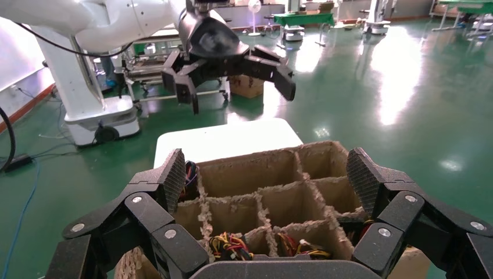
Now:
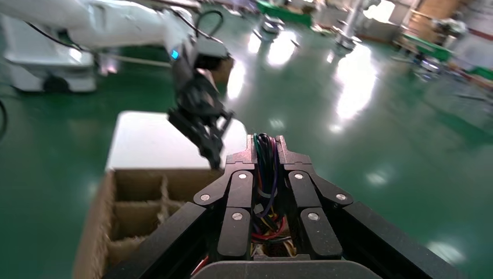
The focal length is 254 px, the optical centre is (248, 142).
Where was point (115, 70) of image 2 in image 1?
[155, 110]
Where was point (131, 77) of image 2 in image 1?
[170, 113]
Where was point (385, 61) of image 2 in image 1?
[426, 35]
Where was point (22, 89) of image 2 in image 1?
[81, 145]
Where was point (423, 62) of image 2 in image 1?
[474, 24]
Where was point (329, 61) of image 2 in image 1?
[361, 52]
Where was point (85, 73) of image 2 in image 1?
[129, 117]
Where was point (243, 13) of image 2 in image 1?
[262, 31]
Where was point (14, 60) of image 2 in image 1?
[71, 120]
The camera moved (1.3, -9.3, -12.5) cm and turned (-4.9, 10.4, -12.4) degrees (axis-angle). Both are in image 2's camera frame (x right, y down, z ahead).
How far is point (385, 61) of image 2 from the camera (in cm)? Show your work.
Match in image 1: (426, 35)
Lens distortion: small
Without the rotation = (426, 35) rotated by (4.9, -10.4, 12.4) degrees = (388, 55)
Disparity in y = 55 - 61 = -6 px, too small to triangulate
Estimated depth ≈ 686.8 cm
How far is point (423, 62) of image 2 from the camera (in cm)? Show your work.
Match in image 1: (474, 24)
Lens distortion: small
Without the rotation = (474, 24) rotated by (4.9, -10.4, 12.4) degrees = (427, 57)
Disparity in y = 57 - 62 = -5 px, too small to triangulate
Estimated depth ≈ 757.5 cm
